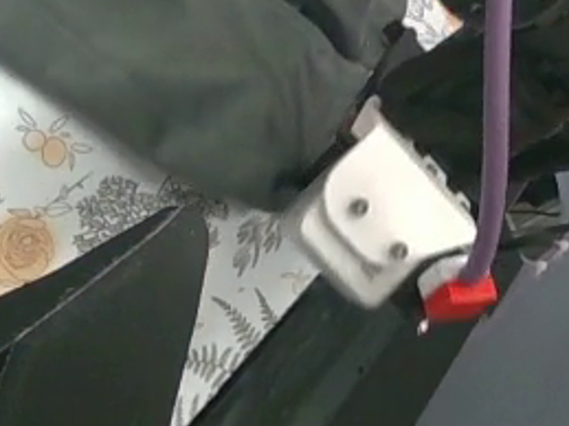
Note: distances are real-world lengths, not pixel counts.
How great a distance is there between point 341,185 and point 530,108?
85mm

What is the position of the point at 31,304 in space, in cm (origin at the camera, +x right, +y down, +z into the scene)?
(-2.8, 1.0, 10.3)

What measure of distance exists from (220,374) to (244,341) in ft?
0.068

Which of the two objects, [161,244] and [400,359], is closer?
[161,244]

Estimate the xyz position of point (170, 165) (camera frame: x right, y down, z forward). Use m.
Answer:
(-0.052, -0.023, 0.415)

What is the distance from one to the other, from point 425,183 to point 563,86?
6.8cm

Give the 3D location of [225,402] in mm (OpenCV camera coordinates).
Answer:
(-27, 91, 438)

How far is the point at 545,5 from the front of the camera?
23.5 cm

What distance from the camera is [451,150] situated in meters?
0.327

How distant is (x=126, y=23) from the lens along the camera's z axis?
0.408 m

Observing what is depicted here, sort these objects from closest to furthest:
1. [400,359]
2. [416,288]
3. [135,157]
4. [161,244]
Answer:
[161,244]
[416,288]
[135,157]
[400,359]

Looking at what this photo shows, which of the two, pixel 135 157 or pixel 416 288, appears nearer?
pixel 416 288

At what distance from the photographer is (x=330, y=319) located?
19.45 inches

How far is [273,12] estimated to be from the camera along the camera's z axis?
46.7 centimetres

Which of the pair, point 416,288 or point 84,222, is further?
point 84,222

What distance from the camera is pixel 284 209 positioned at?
0.467m

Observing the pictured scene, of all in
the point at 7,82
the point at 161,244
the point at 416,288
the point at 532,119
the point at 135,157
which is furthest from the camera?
the point at 135,157

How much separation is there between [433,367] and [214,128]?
0.228m

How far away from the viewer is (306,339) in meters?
0.481

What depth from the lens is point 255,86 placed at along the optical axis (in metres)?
0.444

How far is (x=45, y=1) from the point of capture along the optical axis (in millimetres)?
383

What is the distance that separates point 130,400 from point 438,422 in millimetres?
459

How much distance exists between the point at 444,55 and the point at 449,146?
35mm
